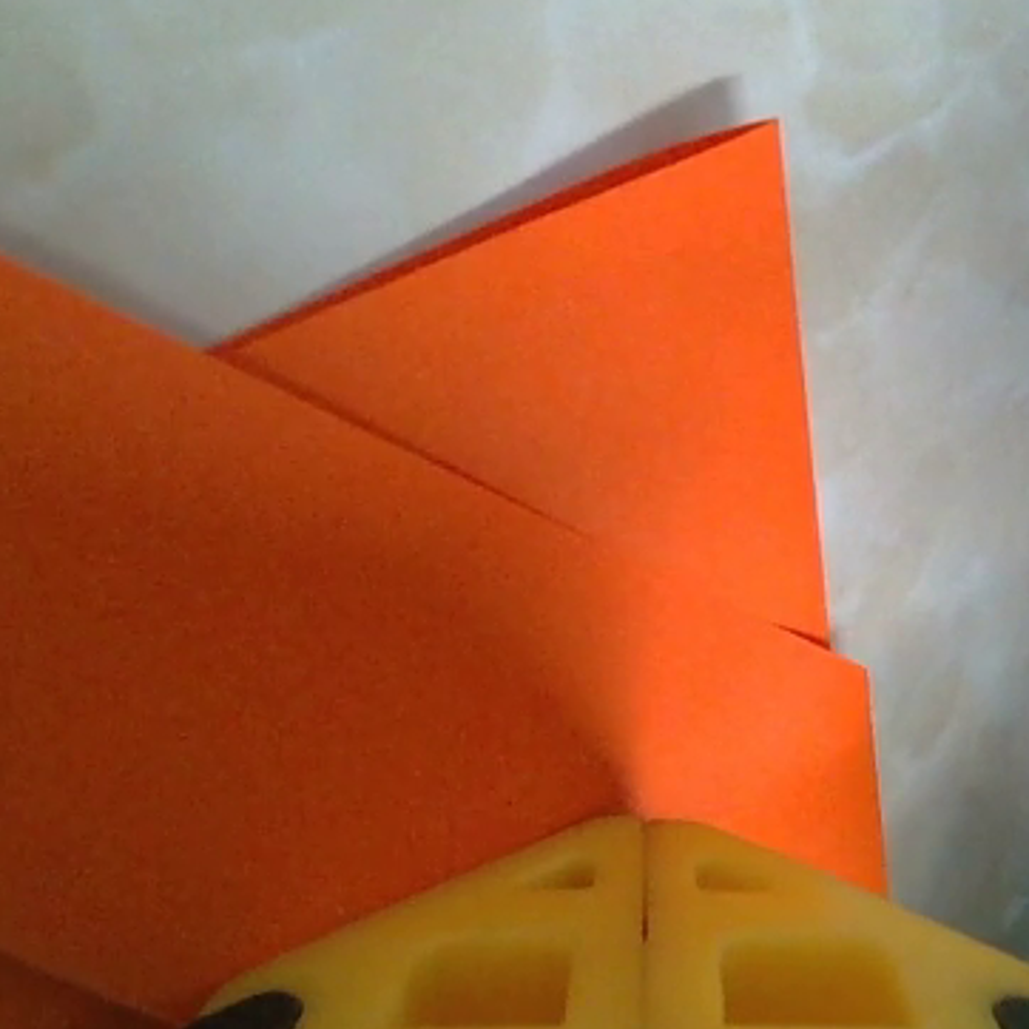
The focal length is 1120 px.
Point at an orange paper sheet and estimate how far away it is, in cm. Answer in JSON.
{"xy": [146, 672], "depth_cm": 6.0}
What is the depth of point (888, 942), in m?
0.071
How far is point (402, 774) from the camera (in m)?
0.073
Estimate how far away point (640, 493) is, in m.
0.083
